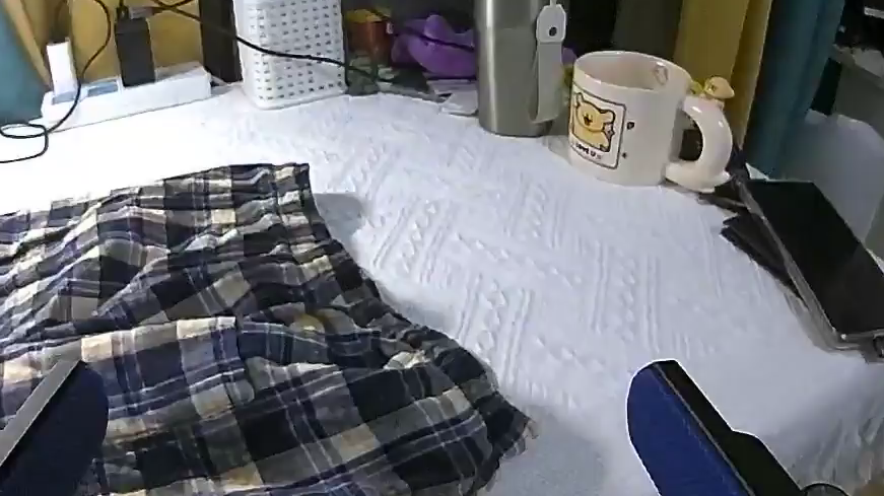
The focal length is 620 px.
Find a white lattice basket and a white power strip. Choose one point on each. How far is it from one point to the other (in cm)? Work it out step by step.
White lattice basket: at (291, 22), depth: about 58.9 cm
White power strip: at (106, 100), depth: about 61.5 cm
Offset across the image: about 21.5 cm
Depth offset = 61.5 - 58.9 = 2.6 cm
Total distance = sqrt(offset across the image^2 + depth offset^2) = sqrt(21.5^2 + 2.6^2) = 21.7 cm
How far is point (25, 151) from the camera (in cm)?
56.0
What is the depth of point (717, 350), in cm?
29.9
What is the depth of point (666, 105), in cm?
43.0
